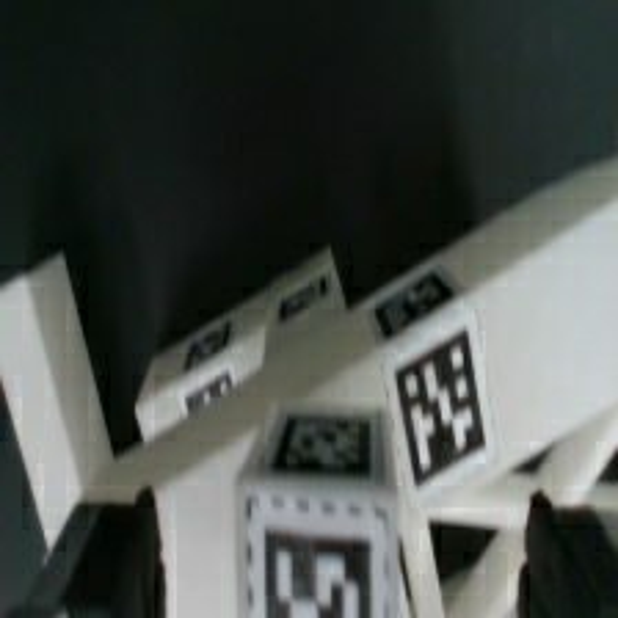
**Question:** How much further away from here is the spot at pixel column 470, row 172 than the spot at pixel column 268, row 564, in meters? Answer in a sentence.
**Answer:** The gap is 0.129 m.

**Question:** Which is closest to the camera between the spot at pixel column 431, row 194 and the spot at pixel column 274, row 423? Tell me briefly.
**Answer:** The spot at pixel column 274, row 423, it seems.

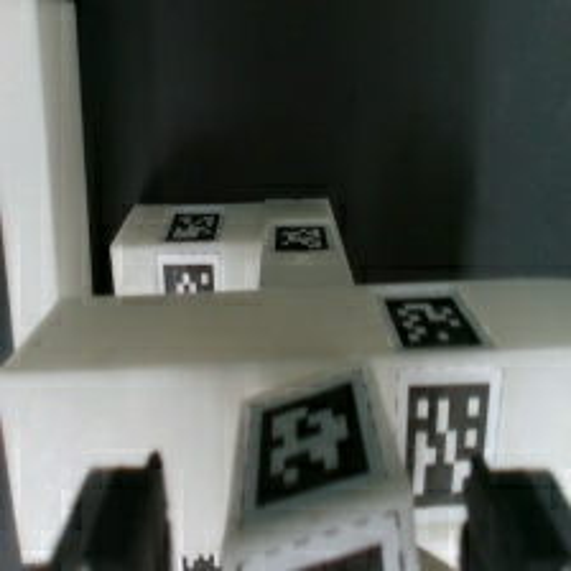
**Question:** How much further away from here is the spot at pixel column 375, row 110 than the spot at pixel column 493, row 406, in meters? Answer in a sentence.
**Answer:** The gap is 0.088 m.

**Question:** Which is closest to the camera between the spot at pixel column 291, row 195 and the spot at pixel column 169, row 304? Tell me briefly.
**Answer:** The spot at pixel column 169, row 304, it seems.

